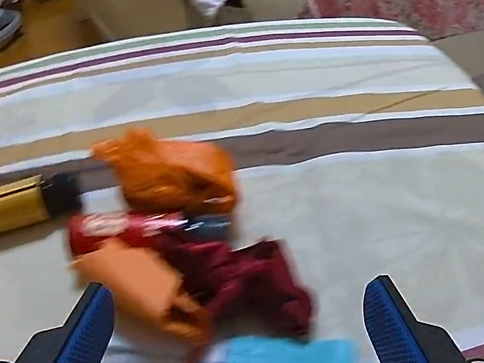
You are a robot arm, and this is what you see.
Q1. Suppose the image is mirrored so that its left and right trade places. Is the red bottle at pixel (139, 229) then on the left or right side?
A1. right

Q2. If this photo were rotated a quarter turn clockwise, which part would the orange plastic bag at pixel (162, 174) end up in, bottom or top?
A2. top

